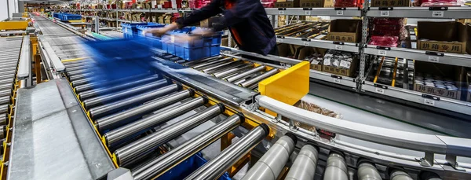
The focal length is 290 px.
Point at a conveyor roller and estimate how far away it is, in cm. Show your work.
Location: (163, 136)
Edges: (116, 159), (223, 105)
Span in the image = √((223 − 116)² + (159 − 105)²) = 120 px
True span ≈ 58.3 cm
Distance = focal length × true span ÷ span in the image = 290 × 58.3 ÷ 120 = 140.9 cm
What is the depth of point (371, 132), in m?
1.298
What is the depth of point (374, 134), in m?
1.289
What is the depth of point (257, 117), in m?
1.582
